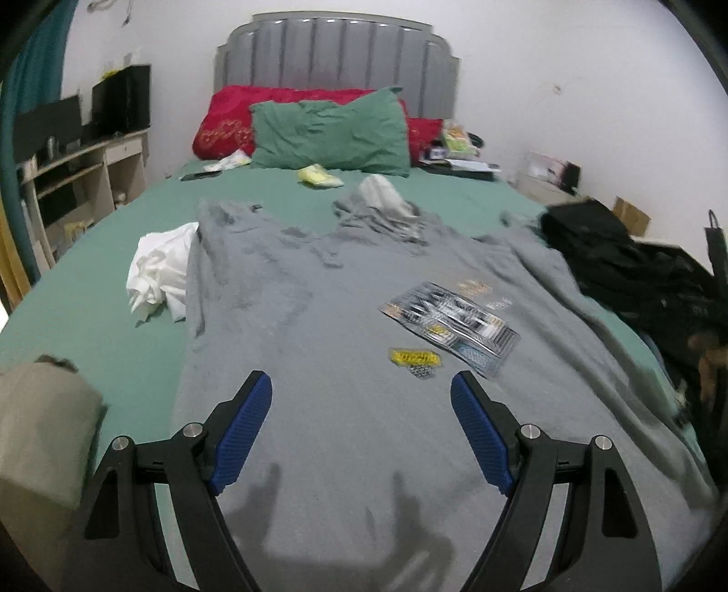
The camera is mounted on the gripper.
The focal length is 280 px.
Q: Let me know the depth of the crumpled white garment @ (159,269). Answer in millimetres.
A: 270 mm
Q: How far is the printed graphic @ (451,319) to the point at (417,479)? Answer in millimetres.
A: 184 mm
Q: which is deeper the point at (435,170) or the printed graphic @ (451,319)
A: The point at (435,170)
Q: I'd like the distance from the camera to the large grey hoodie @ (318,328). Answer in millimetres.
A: 280 mm
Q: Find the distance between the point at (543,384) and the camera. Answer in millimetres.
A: 227 mm
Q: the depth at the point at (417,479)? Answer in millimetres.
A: 163 mm
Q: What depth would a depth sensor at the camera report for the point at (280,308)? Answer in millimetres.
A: 280 mm
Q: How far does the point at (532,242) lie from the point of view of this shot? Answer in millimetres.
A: 481 mm
